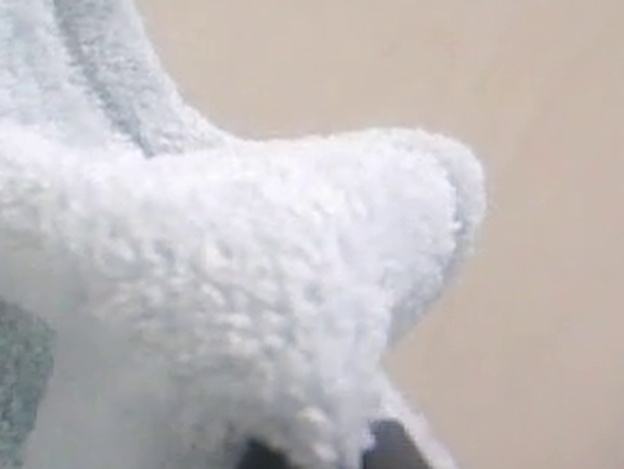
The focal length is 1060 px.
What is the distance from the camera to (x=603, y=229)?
0.784 feet

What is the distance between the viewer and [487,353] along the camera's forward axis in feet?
0.739

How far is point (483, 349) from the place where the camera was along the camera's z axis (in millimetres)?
225

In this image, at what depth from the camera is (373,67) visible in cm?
21.4

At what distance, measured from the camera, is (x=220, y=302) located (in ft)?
0.382

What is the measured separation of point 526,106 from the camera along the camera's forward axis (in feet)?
0.756

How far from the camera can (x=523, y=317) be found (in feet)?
0.753

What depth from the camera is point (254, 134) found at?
0.664 ft

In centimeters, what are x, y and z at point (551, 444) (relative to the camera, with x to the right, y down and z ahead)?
(5.3, 4.6, 23.2)

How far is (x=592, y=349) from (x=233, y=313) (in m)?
0.142

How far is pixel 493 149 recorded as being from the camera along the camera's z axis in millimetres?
227

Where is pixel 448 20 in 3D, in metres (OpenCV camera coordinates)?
(0.028, -0.045, 0.222)

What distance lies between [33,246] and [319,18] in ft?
0.329

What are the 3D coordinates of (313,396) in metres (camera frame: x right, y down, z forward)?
(0.000, 0.017, 0.111)
